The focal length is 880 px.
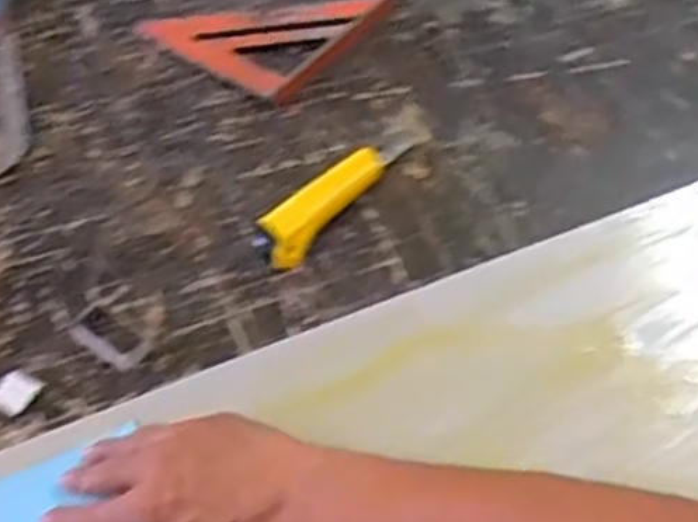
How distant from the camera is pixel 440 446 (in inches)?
23.37

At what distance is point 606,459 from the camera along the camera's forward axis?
588 millimetres

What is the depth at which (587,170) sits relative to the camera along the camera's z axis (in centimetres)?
70.8

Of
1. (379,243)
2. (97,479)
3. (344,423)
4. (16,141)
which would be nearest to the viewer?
(97,479)

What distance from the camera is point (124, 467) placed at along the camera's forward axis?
50.2cm

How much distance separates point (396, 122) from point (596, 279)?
22.3 centimetres

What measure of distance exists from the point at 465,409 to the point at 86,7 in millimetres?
532

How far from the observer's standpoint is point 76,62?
79.0 centimetres

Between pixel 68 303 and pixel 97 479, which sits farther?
pixel 68 303

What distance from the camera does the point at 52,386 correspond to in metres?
0.588

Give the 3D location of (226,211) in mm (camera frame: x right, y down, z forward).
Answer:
(-95, -39, 684)

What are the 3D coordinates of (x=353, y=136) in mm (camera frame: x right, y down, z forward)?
(4, -106, 744)

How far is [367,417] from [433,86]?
330 mm

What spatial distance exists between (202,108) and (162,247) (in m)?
0.153

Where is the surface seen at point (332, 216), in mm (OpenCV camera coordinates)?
(-13, -34, 664)

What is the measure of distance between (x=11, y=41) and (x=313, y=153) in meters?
0.313

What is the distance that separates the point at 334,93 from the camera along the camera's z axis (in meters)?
0.774

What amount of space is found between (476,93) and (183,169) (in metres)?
0.265

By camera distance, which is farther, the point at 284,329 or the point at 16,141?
the point at 16,141

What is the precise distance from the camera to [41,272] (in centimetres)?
64.7

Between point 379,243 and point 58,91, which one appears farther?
point 58,91

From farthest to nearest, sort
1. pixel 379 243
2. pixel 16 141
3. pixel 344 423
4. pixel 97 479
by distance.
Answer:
pixel 16 141 > pixel 379 243 > pixel 344 423 > pixel 97 479

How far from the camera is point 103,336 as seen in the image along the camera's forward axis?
23.86 inches
